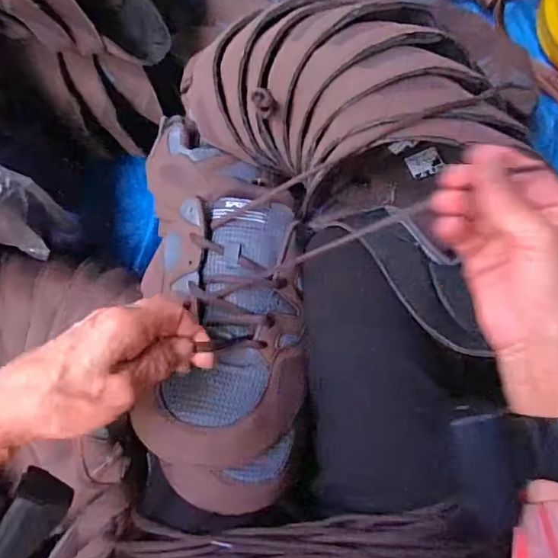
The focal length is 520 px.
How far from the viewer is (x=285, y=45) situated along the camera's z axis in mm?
458

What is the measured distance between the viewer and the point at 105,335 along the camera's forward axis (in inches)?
11.24

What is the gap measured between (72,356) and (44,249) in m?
0.431

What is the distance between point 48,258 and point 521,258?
58.8cm

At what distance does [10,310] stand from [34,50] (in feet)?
0.994

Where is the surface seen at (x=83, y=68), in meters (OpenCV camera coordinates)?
(-0.238, -0.259, 0.685)

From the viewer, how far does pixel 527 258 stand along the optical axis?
266mm

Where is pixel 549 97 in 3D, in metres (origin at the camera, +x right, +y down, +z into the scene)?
(0.444, -0.294, 0.812)

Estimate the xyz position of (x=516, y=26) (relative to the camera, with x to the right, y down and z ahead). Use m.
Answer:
(0.392, -0.412, 0.828)

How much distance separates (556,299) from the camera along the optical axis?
0.256 metres

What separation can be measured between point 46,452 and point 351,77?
494 millimetres

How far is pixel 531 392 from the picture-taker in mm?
269

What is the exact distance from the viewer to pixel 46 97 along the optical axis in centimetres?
67.4

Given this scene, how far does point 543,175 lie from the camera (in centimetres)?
27.6

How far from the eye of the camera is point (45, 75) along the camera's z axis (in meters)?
0.663

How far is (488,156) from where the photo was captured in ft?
0.907
